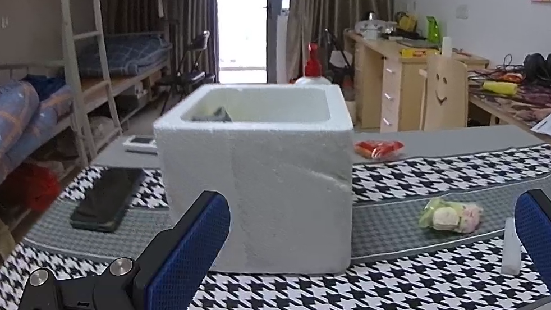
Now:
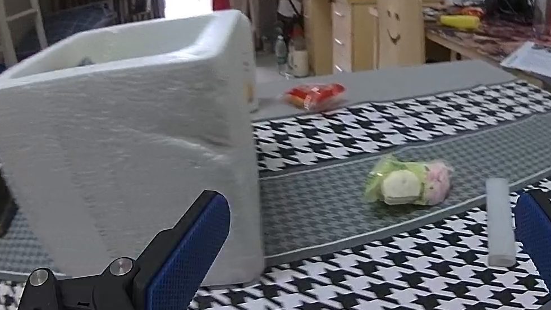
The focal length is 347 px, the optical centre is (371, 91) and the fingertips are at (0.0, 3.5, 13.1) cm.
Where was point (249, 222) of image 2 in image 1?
[350, 229]
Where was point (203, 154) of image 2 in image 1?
[334, 184]
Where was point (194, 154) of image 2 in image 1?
[329, 183]
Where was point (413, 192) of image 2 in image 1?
[453, 222]
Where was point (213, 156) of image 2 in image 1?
[339, 185]
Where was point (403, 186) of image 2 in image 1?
[447, 218]
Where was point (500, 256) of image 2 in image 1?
[509, 268]
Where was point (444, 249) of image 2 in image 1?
[472, 261]
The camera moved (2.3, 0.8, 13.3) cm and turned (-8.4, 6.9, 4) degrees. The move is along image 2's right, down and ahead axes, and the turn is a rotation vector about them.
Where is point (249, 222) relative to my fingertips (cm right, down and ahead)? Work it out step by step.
Match in image 1: (350, 229)
Lens distortion: too large to triangulate
Estimated depth ≈ 19.1 cm
Right of the camera ≈ -7.4 cm
Down from the camera ≈ 7.9 cm
Offset = (right, down, depth) − fingertips = (-7.4, 7.9, 19.1) − (0.0, 3.5, 13.1) = (-7.4, 4.4, 6.0) cm
Between the fingers? no
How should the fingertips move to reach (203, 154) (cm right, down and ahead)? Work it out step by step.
Match in image 1: (334, 184)
Lens distortion: too large to triangulate
Estimated depth ≈ 16.1 cm
Right of the camera ≈ -8.6 cm
Down from the camera ≈ 3.2 cm
Offset = (right, down, depth) − fingertips = (-8.6, 3.2, 16.1) − (0.0, 3.5, 13.1) = (-8.6, -0.3, 3.0) cm
Between the fingers? no
